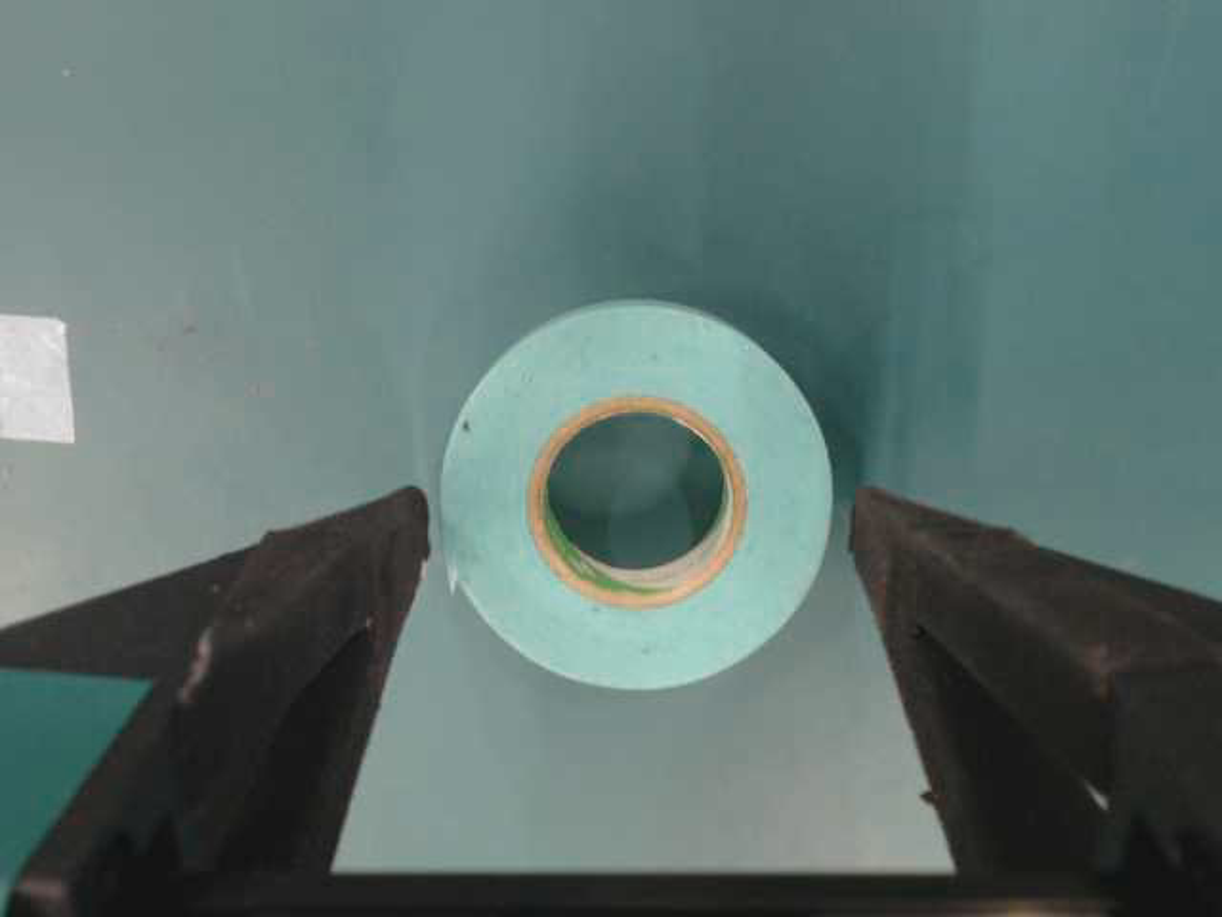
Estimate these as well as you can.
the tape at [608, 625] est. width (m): 0.053
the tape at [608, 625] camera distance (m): 0.172
